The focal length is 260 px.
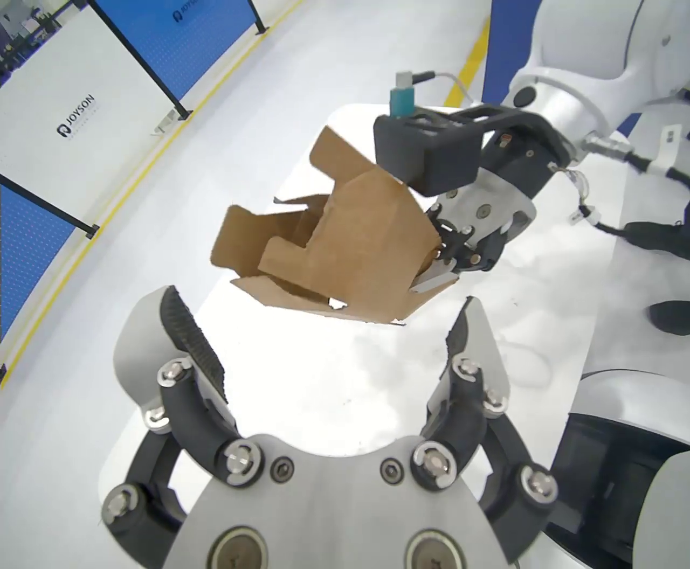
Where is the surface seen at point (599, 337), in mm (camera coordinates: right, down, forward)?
(913, 160, 833)

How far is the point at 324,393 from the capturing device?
0.38 m

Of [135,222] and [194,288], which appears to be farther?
[135,222]

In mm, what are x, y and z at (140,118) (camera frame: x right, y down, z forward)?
(-1640, -1447, 2049)

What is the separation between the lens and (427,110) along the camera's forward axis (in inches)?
5.81

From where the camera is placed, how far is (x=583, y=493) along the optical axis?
0.51 m

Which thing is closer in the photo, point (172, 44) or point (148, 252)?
point (148, 252)

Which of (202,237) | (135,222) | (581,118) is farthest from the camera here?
(135,222)

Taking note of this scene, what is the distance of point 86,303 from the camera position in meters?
1.73

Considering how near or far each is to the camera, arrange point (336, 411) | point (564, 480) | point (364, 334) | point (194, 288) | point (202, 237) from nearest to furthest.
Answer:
point (336, 411) < point (364, 334) < point (564, 480) < point (194, 288) < point (202, 237)

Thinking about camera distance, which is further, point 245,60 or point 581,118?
point 245,60

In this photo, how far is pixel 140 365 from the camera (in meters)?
0.08

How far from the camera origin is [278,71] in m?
2.21

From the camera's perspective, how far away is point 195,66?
2.27 m

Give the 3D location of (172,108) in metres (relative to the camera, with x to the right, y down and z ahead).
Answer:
(-1.497, -1.672, 2.256)

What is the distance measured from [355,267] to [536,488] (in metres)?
0.12

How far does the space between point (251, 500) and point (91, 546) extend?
1936 millimetres

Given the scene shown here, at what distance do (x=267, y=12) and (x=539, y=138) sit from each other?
157.38 inches

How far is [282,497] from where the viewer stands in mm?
54

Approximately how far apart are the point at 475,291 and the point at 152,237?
2.10 m

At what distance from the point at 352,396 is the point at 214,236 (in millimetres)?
1547

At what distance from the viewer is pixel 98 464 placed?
1.22 meters

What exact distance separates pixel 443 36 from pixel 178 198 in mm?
2256
